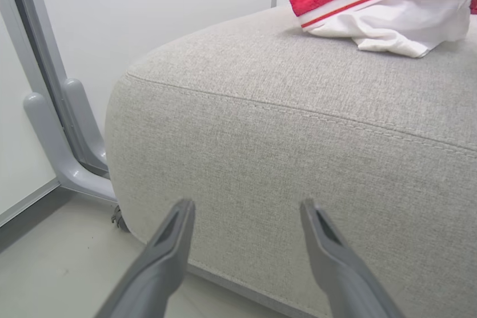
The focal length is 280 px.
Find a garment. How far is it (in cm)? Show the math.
Location: (397, 21)
Endpoints: (301, 24), (468, 24)
Size in pixels = 468 − 301 = 167 px
Actual size ≈ 15.9 cm
Depth = focal length × actual size / size in pixels = 280 × 15.9 / 167 = 26.7 cm
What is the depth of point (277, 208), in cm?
24.5
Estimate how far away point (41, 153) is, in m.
0.501
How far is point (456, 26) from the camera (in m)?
0.260
